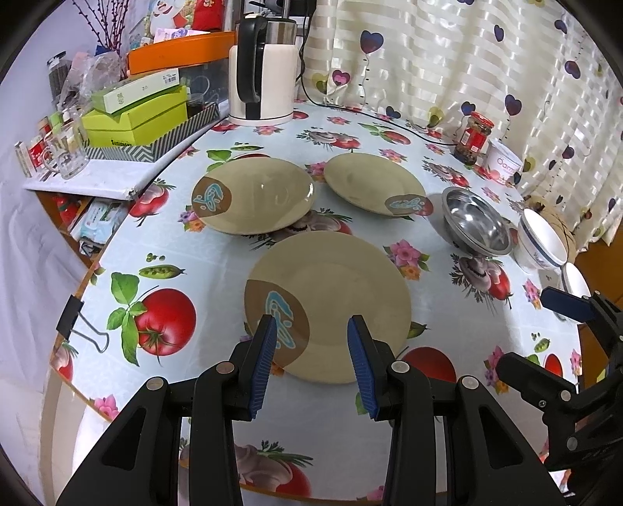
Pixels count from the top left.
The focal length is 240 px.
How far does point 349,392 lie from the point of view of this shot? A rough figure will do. 17 cm or so.
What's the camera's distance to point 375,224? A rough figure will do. I'd estimate 28 cm.
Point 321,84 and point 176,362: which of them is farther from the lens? I'd go with point 321,84.
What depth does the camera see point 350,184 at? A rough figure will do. About 31 cm.
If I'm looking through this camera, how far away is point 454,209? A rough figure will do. Depth: 30 cm.
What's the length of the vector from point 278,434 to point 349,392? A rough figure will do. Around 6 cm.
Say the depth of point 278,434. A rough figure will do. Somewhere near 14 cm.
